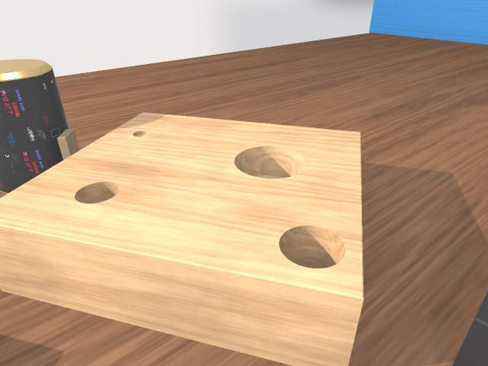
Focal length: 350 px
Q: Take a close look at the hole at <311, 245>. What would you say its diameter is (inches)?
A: 1.3 inches
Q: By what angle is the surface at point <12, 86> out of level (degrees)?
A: 90 deg
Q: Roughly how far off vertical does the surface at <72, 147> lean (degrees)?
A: 1 deg
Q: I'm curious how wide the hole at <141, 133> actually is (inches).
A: 0.6 inches
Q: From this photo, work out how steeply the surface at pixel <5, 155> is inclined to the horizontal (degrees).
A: 90 deg
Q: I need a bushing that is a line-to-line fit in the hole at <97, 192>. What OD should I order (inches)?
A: 1.0 inches
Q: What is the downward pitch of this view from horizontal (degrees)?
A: 30 deg
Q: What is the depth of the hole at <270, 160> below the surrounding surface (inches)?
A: 1.0 inches
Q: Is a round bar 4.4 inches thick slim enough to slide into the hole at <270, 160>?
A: no
